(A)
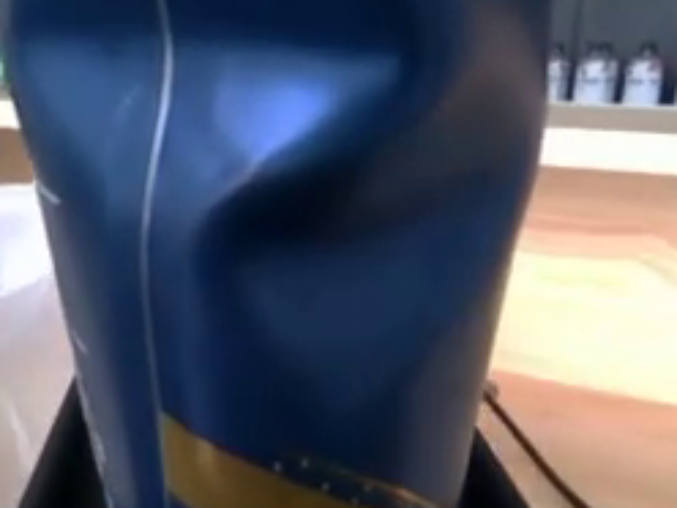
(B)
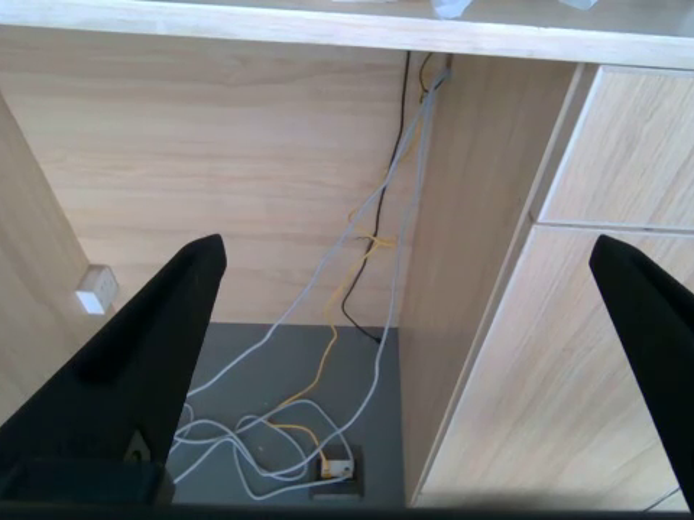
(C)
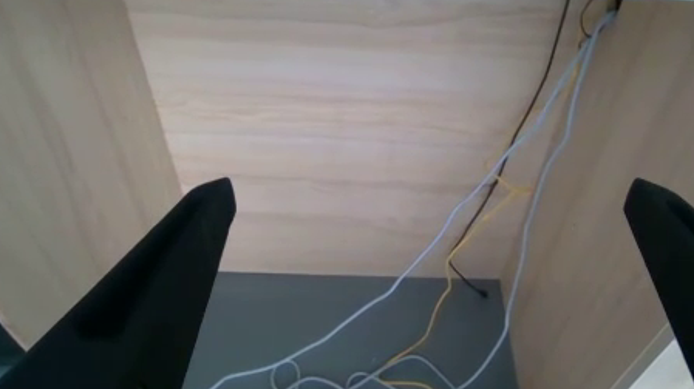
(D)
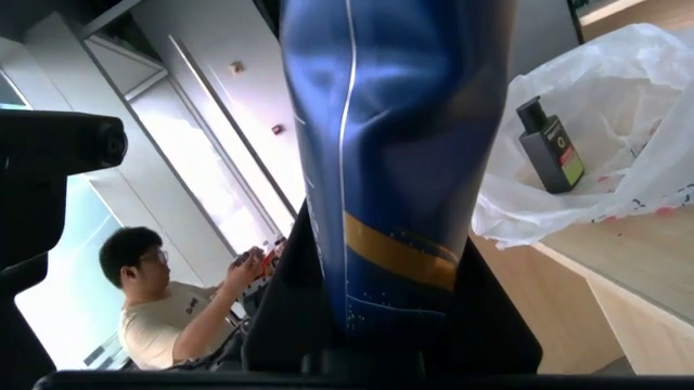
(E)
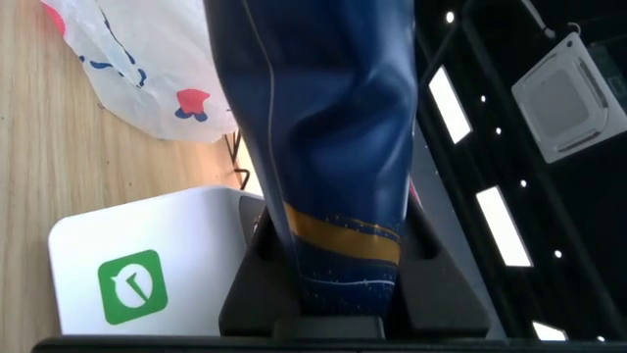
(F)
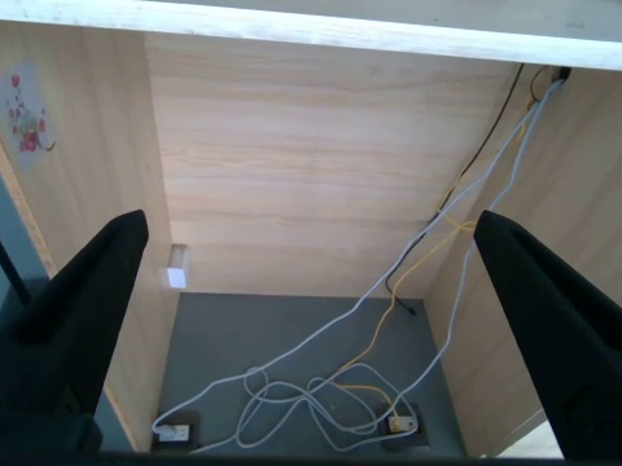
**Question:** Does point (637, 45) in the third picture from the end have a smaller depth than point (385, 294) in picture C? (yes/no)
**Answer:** Yes.

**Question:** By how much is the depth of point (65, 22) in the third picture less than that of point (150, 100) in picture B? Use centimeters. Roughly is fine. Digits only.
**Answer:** 16

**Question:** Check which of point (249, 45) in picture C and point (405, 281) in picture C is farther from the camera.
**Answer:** point (405, 281) in picture C

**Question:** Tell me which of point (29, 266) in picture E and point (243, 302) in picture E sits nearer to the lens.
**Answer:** point (243, 302) in picture E

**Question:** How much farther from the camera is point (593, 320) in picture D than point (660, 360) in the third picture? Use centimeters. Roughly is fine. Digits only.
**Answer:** 61

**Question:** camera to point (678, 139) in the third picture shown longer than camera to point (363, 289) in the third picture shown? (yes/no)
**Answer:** No.

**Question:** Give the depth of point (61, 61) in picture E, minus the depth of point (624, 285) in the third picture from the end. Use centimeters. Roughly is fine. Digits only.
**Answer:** -18

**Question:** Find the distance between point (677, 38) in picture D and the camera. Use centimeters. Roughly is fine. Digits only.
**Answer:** 41

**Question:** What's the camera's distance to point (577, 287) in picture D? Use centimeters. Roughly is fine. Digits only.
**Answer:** 117

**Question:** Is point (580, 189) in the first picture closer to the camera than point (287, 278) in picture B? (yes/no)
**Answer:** Yes.

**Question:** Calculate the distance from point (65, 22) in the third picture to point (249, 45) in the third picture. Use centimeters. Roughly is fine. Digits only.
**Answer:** 26

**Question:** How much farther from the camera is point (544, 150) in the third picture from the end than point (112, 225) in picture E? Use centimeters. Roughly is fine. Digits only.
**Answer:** 40

